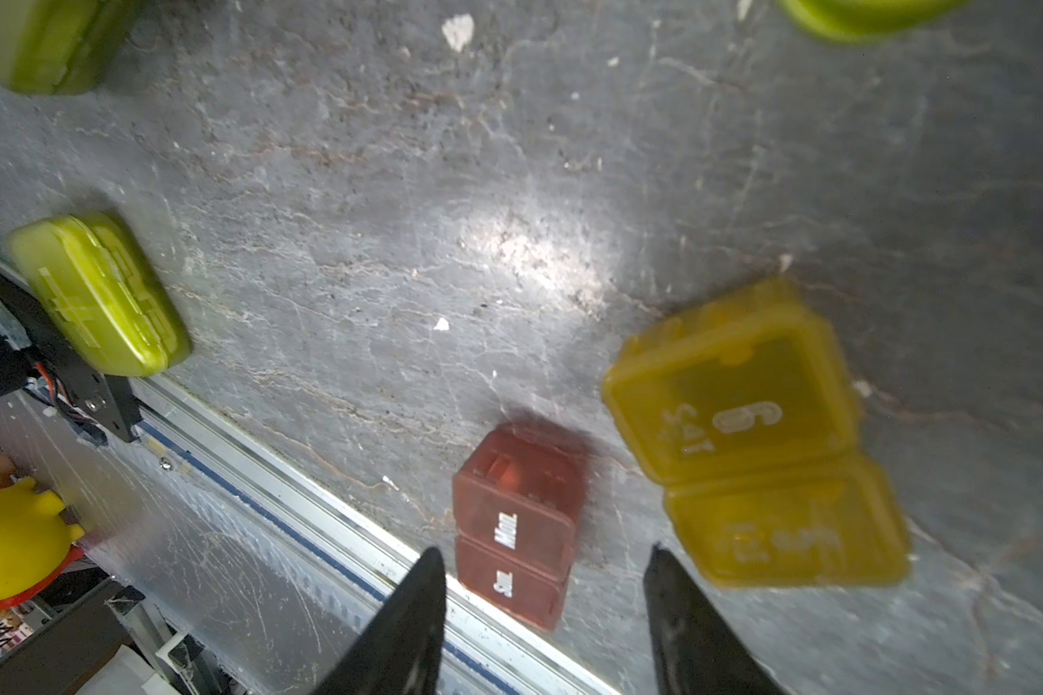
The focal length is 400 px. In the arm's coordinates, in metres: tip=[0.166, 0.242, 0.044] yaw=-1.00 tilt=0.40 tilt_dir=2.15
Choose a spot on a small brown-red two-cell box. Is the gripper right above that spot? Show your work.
Small brown-red two-cell box: pixel (514, 523)
Where the gripper would land: (600, 461)
Gap right in the image ≈ -0.020 m
Gap up in the image ≈ -0.013 m
Image right, in the arm's axes = (cos(yaw), sin(yaw)) = (cos(-1.00), sin(-1.00)) = (0.540, -0.841)
Image up, in the arm's axes = (-sin(yaw), cos(yaw)) = (0.841, 0.540)
Move = gap right × image right + gap up × image up = -0.020 × (0.540, -0.841) + (-0.013) × (0.841, 0.540) = (-0.022, 0.010) m
Goal = tip + move = (0.166, 0.242) + (-0.022, 0.010) = (0.144, 0.252) m
Distance to move = √((-0.022)² + 0.010²) = 0.024 m
Lined up (within 0.02 m)? 0.024 ≥ 0.02, so no
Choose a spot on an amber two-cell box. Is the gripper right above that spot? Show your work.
Amber two-cell box: pixel (744, 436)
Where the gripper would land: (600, 461)
Gap right in the image ≈ 0.034 m
Gap up in the image ≈ 0.038 m
Image right, in the arm's axes = (cos(yaw), sin(yaw)) = (cos(-1.00), sin(-1.00)) = (0.540, -0.841)
Image up, in the arm's axes = (-sin(yaw), cos(yaw)) = (0.841, 0.540)
Move = gap right × image right + gap up × image up = 0.034 × (0.540, -0.841) + 0.038 × (0.841, 0.540) = (0.050, -0.008) m
Goal = tip + move = (0.166, 0.242) + (0.050, -0.008) = (0.216, 0.234) m
Distance to move = √(0.050² + (-0.008)²) = 0.051 m
Lined up (within 0.02 m)? 0.051 ≥ 0.02, so no
